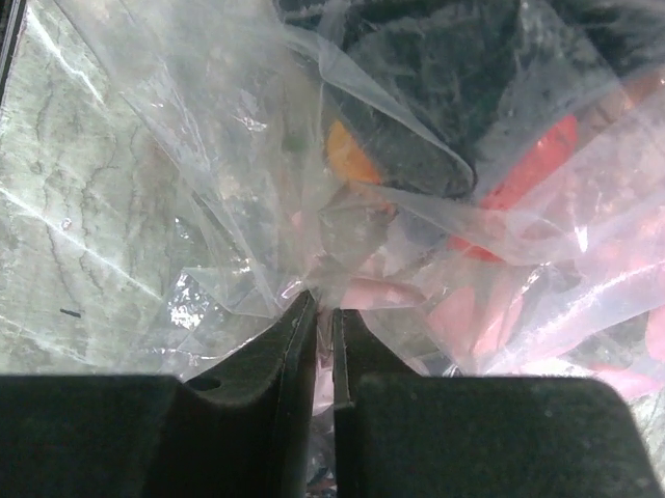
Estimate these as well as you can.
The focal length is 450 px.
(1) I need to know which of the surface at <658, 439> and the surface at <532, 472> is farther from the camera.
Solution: the surface at <658, 439>
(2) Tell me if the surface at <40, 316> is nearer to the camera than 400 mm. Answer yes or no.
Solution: yes
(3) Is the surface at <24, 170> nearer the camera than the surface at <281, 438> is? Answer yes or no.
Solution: no
